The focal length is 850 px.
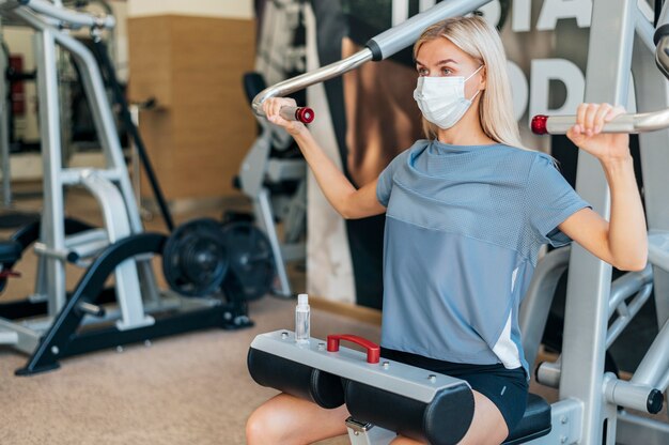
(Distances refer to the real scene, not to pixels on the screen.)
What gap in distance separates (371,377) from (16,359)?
2315mm

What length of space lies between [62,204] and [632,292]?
90.6 inches

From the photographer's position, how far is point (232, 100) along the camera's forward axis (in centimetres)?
740

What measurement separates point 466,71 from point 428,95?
9 cm

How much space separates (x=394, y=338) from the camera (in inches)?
67.7

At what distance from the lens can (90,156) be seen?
893cm

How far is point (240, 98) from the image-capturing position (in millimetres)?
7434

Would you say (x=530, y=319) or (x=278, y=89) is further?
(x=530, y=319)

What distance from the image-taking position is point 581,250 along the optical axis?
1938mm

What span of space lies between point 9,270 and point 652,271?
250cm

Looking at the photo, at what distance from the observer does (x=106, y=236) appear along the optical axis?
142 inches

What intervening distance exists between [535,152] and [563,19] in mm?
1610

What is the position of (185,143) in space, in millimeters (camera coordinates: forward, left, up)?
(7152, 1253, 660)

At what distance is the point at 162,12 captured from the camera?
23.1ft

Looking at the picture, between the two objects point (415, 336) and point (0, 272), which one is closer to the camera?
point (415, 336)

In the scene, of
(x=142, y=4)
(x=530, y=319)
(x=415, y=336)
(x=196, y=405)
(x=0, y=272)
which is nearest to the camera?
(x=415, y=336)

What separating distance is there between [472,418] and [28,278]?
388 centimetres

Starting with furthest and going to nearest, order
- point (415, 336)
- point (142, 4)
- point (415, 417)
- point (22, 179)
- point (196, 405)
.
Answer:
point (22, 179) > point (142, 4) > point (196, 405) > point (415, 336) > point (415, 417)

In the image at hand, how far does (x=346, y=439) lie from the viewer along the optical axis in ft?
8.45

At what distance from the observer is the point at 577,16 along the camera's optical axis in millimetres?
3004

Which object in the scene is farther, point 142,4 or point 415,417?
point 142,4

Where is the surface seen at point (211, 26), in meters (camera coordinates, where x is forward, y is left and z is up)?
(7.22, 1.05, 1.66)

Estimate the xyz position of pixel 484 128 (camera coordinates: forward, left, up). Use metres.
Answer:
(1.72, -0.30, 0.19)
